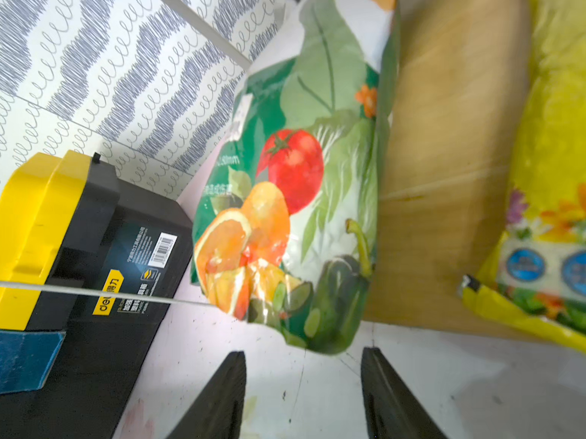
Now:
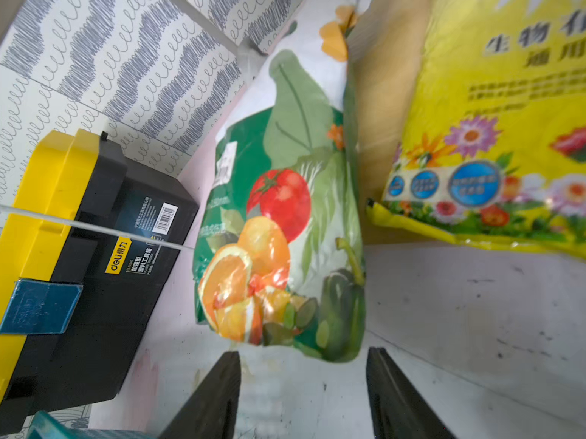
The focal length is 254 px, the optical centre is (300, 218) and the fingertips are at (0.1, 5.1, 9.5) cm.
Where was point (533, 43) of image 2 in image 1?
out of view
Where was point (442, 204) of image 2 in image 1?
out of view
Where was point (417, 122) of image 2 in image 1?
[560, 164]
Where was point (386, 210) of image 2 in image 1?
[510, 303]
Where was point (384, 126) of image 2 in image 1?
[442, 163]
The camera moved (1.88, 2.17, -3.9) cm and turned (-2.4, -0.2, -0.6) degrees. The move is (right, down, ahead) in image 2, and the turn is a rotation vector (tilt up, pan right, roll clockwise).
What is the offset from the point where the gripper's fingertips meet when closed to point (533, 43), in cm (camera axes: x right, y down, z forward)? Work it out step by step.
Same point in image 1: out of view, so can't triangulate
Depth by eye ≈ 8.2 cm
Right of the camera ≈ 7.6 cm
Down from the camera ≈ -5.3 cm
From the fingertips = (right, down, depth) - fingertips = (7.6, -5.3, 8.2) - (0.1, 5.1, 9.5) = (7.5, -10.4, -1.3) cm
Between the fingers? no
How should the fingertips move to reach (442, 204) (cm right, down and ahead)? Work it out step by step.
Same point in image 1: out of view, so can't triangulate
Depth by eye ≈ 8.9 cm
Right of the camera = (x - centre x) * depth / focal length = (442 - 300) * 8.9 / 254 = 5.0 cm
Down from the camera = (y - centre y) * depth / focal length = (204 - 218) * 8.9 / 254 = -0.5 cm
From the fingertips = (right, down, depth) - fingertips = (5.0, -0.5, 8.9) - (0.1, 5.1, 9.5) = (4.9, -5.6, -0.6) cm
Between the fingers? no
